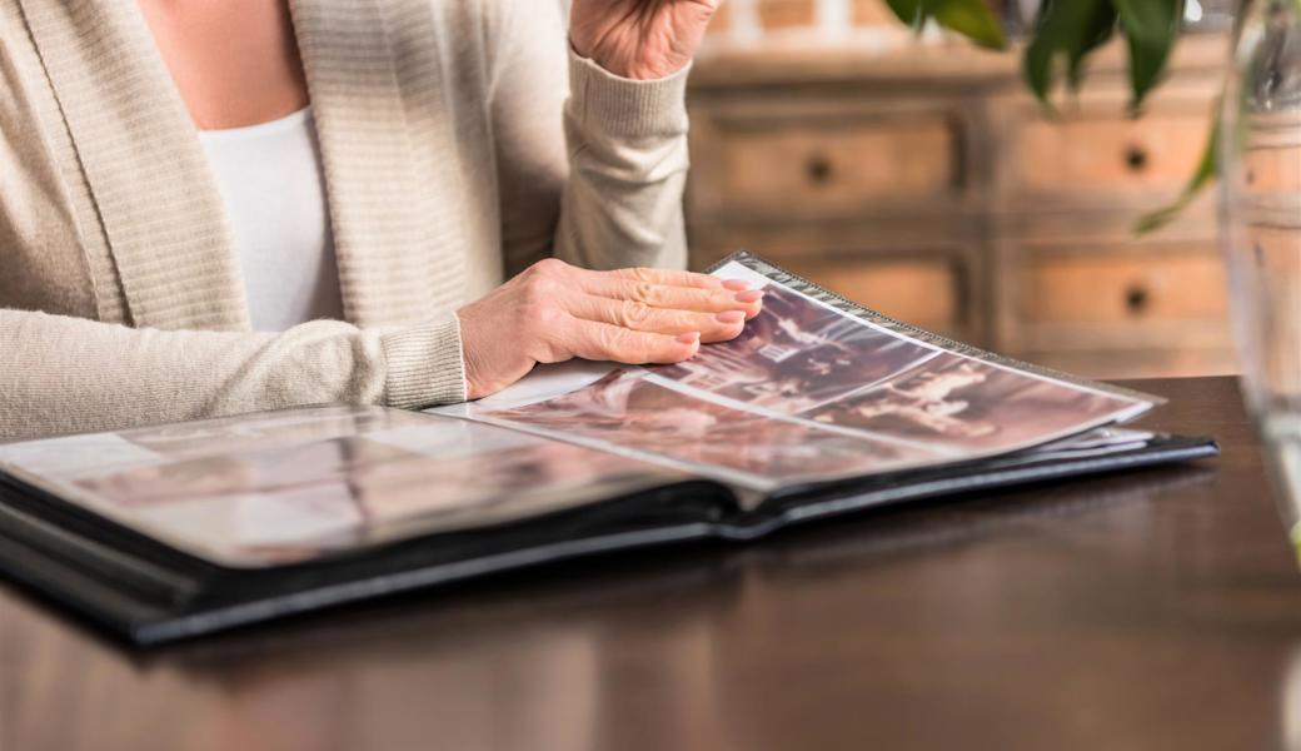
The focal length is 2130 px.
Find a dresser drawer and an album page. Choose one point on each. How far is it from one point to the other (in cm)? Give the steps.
Dresser drawer: pixel (833, 164), depth ≈ 285.5 cm
Album page: pixel (807, 398), depth ≈ 104.5 cm
Difference in the image plane ≈ 33.8 cm
Depth difference = 285.5 − 104.5 = 181.0 cm
Straight-line distance = √(difference in the image plane² + depth difference²) = √(33.8² + 181.0²) = 184.1 cm
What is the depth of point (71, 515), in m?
0.925
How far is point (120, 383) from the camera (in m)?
1.230
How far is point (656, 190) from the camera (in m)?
1.580
